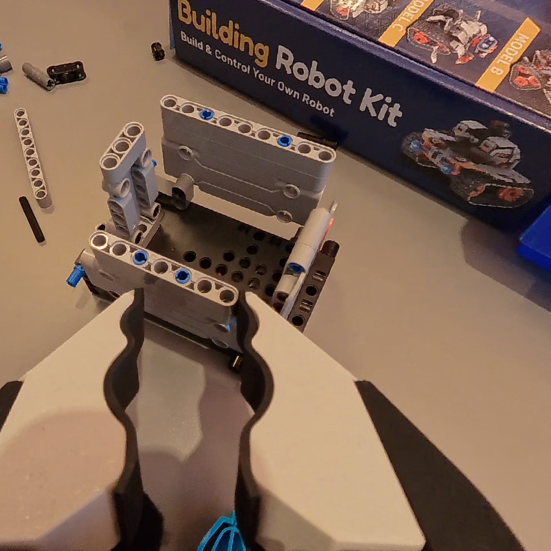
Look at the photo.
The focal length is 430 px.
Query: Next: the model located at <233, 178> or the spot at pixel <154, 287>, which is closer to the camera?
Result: Closer: the spot at pixel <154, 287>
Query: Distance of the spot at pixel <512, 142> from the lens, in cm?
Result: Roughly 22.0 centimeters.
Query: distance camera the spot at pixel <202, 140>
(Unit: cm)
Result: I'd say 17.4 centimeters.
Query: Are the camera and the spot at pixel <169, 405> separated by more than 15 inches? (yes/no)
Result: No.
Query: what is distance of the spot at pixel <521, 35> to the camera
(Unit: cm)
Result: 23.6 centimeters from the camera.
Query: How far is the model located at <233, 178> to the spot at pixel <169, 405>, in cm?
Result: That's roughly 10.4 centimeters.
